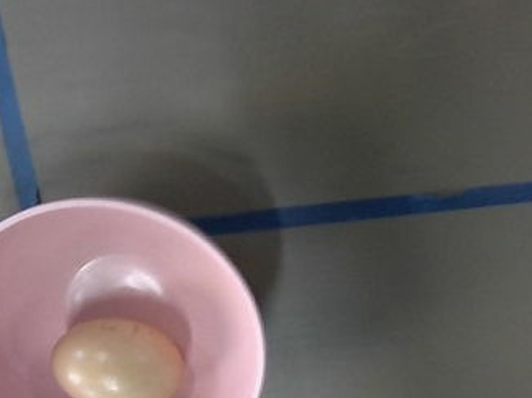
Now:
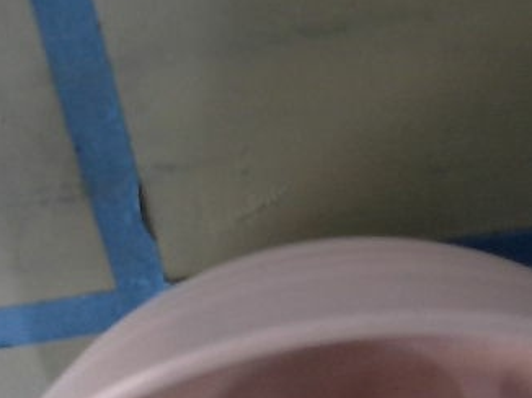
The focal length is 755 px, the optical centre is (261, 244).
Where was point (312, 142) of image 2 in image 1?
[104, 174]
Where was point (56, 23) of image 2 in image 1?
[7, 125]
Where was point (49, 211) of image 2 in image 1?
[0, 199]
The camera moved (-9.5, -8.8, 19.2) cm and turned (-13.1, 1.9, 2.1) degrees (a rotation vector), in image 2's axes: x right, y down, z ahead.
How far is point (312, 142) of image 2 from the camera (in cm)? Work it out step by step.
Match in image 1: (104, 174)
Lens distortion: small
With the camera's turn undone = (104, 174) rotated by (13.1, -1.9, -2.1) degrees = (63, -2)
Parallax in x = 63 - 312 = -249 px
Pixels from centre = 63 - 261 = -198 px
Depth = (focal length * move right - pixels from centre * move ahead) / parallax = (755 * (-9.5) - (-198) * 19.2) / (-249) = (-7172.5 - (-3801.6)) / (-249) = -3370.9 / (-249) = 13.5 cm
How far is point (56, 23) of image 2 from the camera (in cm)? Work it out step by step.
Match in image 1: (7, 125)
Lens distortion: small
With the camera's turn undone = (7, 125) rotated by (13.1, -1.9, -2.1) degrees = (-47, -54)
Parallax in x = -47 - 56 = -103 px
Pixels from centre = -47 - 261 = -308 px
Depth = (focal length * move right - pixels from centre * move ahead) / parallax = (755 * (-9.5) - (-308) * 19.2) / (-103) = (-7172.5 - (-5913.6)) / (-103) = -1258.9 / (-103) = 12.2 cm
